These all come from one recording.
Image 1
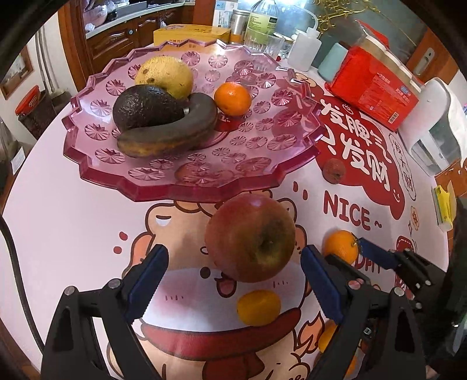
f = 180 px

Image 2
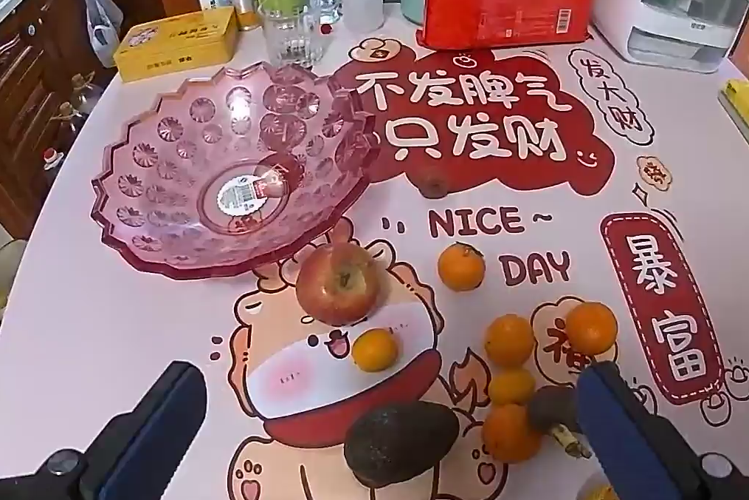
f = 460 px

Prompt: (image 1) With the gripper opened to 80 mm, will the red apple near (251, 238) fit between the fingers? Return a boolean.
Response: true

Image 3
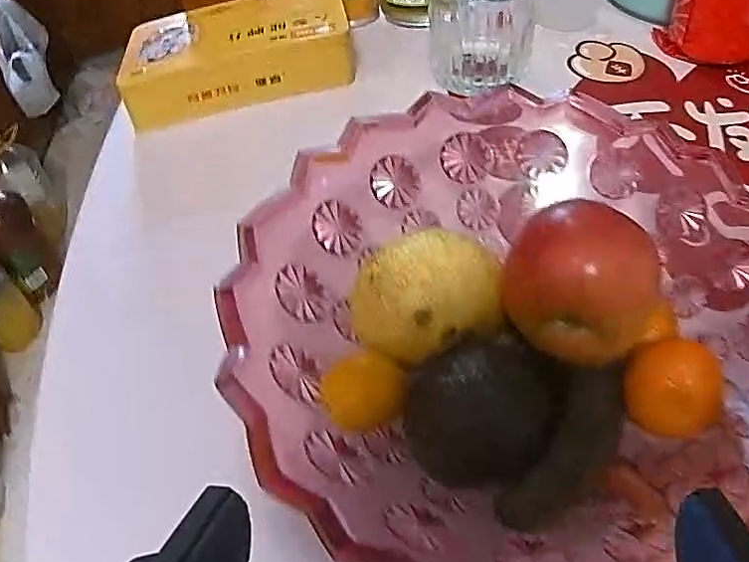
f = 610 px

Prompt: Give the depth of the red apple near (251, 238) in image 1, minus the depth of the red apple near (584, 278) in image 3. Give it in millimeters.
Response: -122

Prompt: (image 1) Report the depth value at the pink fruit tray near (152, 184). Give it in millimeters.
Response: 96

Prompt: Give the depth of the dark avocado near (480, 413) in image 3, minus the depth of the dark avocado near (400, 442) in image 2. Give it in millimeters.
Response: -41

